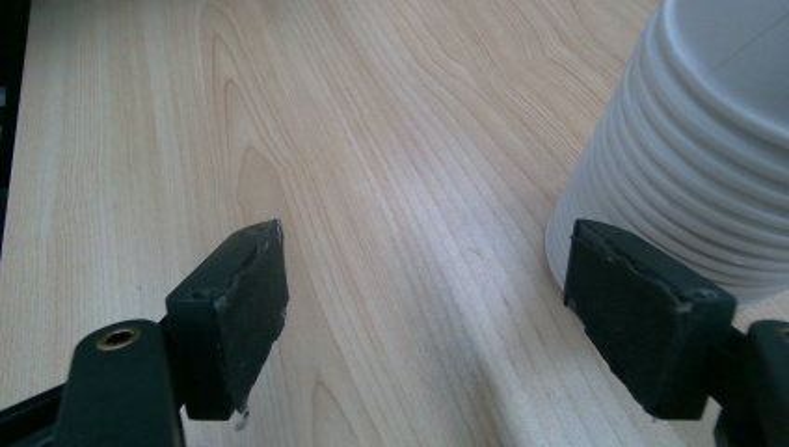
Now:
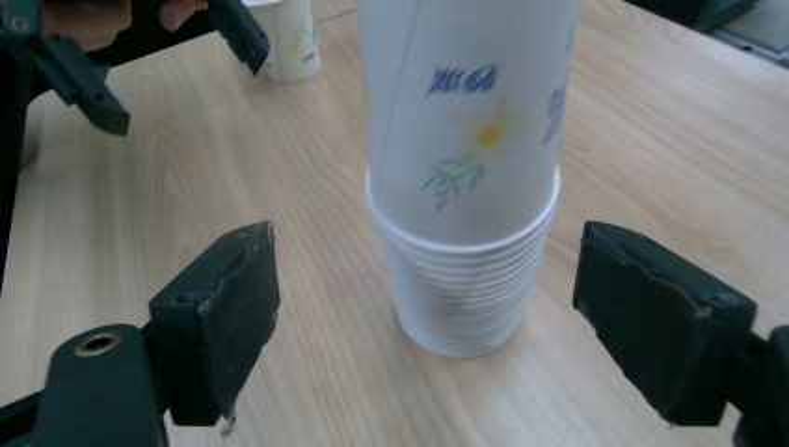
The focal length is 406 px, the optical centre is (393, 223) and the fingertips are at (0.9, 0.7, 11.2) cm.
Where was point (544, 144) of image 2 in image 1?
out of view
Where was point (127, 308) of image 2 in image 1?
[173, 217]
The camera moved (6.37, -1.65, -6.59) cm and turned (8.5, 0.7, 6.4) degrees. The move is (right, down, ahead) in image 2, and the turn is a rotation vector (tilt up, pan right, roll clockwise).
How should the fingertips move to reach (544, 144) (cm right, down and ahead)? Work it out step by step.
Match in image 1: out of view, so can't triangulate
Estimated depth ≈ 12.1 cm
Right of the camera = (x - centre x) × depth / focal length = (544 - 393) × 12.1 / 406 = 4.5 cm
Down from the camera = (y - centre y) × depth / focal length = (144 - 223) × 12.1 / 406 = -2.4 cm
Offset = (right, down, depth) - fingertips = (4.5, -2.4, 12.1) - (0.9, 0.7, 11.2) = (3.6, -3.1, 0.9) cm
Would the fingertips close on that exact spot? no
